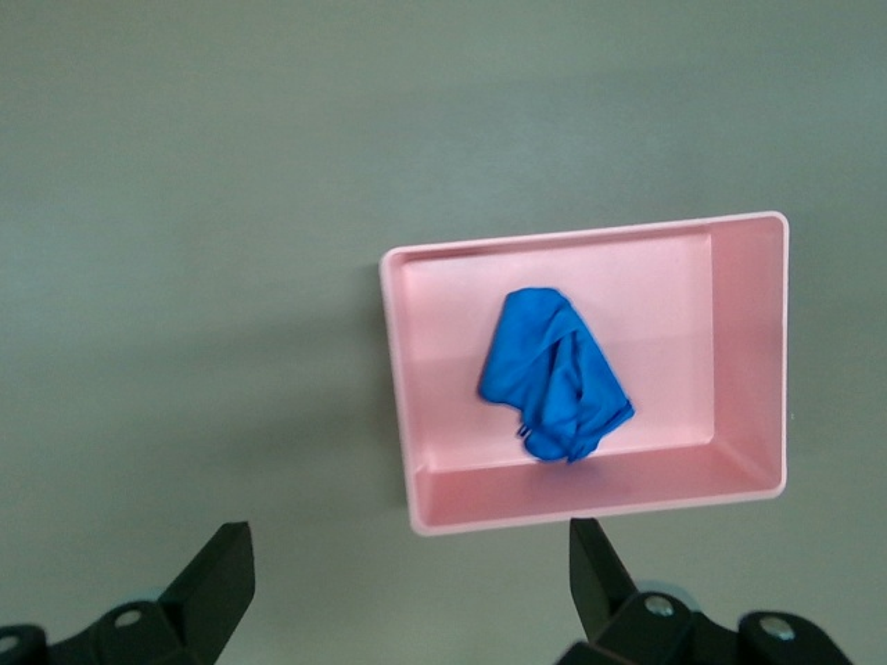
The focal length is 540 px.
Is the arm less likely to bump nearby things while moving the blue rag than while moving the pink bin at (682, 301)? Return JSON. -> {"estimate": "yes"}
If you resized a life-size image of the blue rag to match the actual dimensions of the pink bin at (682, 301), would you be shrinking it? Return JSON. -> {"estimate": "no"}
